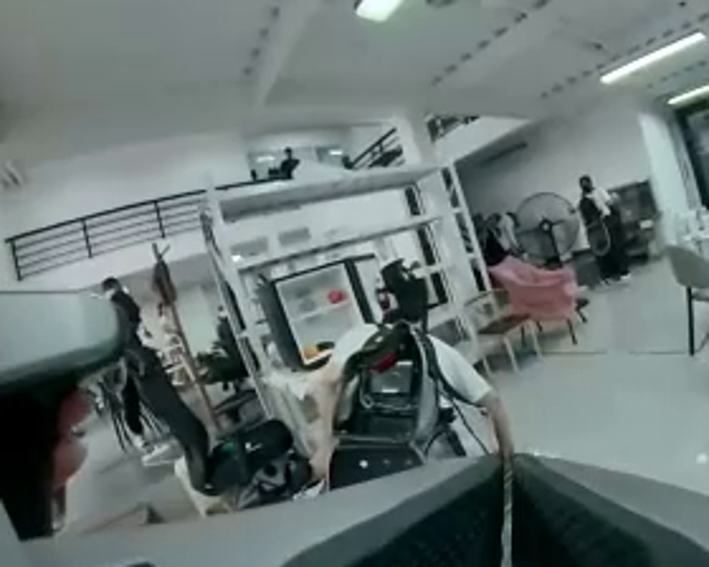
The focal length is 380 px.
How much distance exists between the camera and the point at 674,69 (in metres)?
3.183

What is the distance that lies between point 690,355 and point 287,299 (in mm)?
2366

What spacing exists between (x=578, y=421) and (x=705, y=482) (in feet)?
2.778

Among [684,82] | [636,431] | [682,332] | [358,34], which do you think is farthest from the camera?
[684,82]

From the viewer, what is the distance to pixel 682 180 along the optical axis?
3.450 metres

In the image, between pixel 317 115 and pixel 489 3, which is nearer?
pixel 489 3

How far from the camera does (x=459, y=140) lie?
16.043 ft

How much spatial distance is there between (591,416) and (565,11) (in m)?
3.239

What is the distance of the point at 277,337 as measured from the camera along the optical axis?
7.088 feet

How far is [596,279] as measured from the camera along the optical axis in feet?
13.464

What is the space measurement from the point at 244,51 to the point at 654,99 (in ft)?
14.900

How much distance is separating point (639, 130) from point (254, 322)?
14.543ft

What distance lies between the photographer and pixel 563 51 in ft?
10.503

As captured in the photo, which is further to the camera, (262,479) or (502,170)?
(502,170)

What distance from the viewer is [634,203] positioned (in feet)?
12.114

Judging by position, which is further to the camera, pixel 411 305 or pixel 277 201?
pixel 277 201

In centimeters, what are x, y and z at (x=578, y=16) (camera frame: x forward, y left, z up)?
(255.8, -176.5, 244.3)

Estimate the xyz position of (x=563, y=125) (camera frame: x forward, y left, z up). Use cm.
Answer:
(411.9, -250.4, 207.1)

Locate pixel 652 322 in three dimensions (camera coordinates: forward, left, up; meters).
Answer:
(2.421, -2.330, -0.349)

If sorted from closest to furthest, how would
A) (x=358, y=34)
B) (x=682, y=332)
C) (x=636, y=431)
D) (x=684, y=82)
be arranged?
(x=636, y=431) → (x=682, y=332) → (x=358, y=34) → (x=684, y=82)

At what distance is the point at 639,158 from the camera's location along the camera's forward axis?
3455mm

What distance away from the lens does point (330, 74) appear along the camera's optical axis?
10.750ft

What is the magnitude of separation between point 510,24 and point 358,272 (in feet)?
8.224
